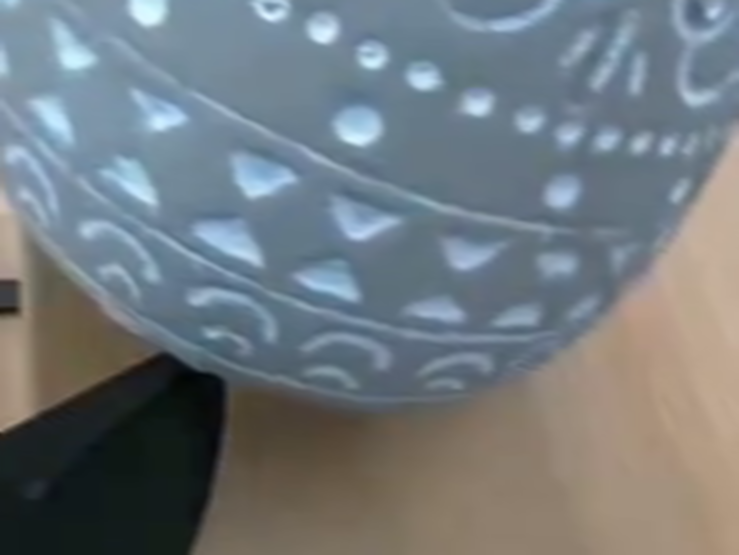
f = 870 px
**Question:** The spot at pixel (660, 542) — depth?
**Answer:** approx. 0.316 m

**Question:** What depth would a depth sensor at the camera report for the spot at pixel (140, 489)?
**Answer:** approx. 0.086 m

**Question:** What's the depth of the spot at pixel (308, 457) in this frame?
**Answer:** approx. 0.286 m

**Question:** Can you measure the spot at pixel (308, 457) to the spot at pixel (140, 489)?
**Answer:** approx. 0.204 m

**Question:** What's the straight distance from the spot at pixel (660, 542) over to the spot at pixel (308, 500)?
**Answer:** approx. 0.135 m

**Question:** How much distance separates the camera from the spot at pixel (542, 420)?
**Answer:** approx. 0.329 m

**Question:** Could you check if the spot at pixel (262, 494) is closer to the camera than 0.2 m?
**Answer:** no

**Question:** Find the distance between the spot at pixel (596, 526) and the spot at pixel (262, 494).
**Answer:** approx. 0.122 m

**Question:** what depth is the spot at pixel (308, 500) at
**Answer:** approx. 0.278 m

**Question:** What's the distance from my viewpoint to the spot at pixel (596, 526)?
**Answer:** approx. 0.310 m

